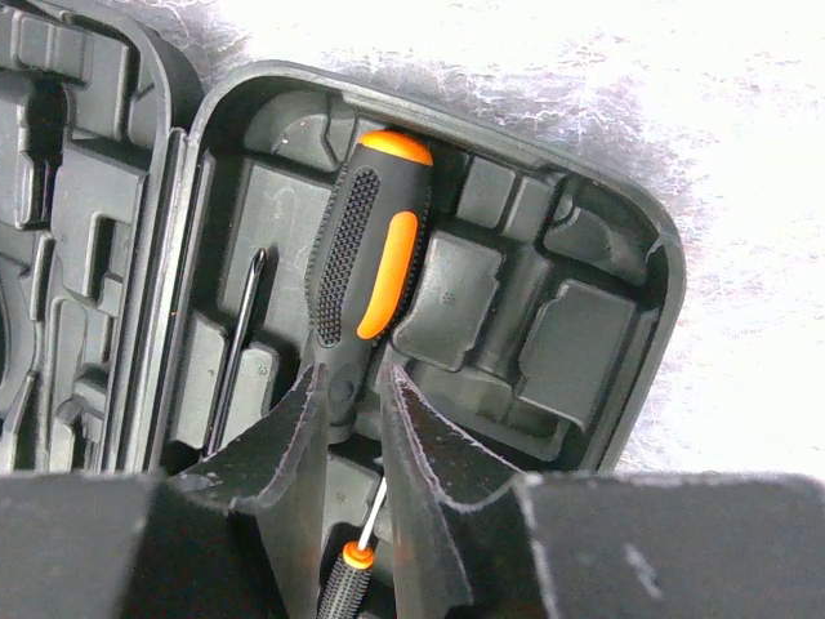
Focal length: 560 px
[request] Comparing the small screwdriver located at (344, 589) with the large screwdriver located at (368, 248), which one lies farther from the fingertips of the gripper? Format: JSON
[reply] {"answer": "small screwdriver"}
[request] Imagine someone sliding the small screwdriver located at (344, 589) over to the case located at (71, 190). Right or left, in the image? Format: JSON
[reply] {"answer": "left"}
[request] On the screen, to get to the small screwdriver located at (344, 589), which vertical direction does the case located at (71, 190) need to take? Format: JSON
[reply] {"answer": "down"}
